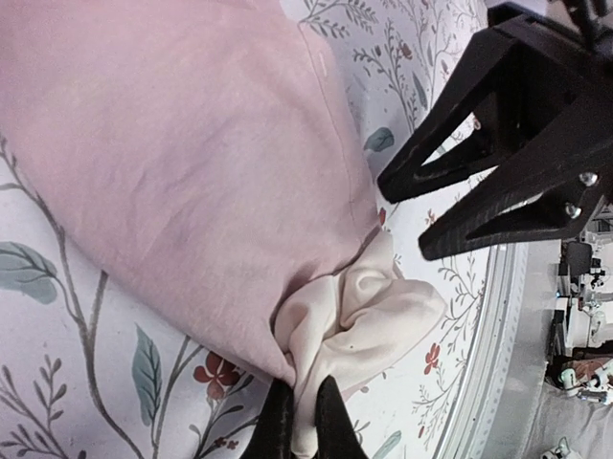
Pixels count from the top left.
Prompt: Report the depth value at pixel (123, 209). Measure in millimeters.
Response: about 66 mm

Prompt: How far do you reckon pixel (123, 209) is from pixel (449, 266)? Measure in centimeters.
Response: about 17.6 cm

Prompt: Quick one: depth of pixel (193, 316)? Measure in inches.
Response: about 3.0 in

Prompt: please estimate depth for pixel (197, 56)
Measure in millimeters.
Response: about 78 mm

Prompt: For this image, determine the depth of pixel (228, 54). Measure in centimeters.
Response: about 8.4 cm

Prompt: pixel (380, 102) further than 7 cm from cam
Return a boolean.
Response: true

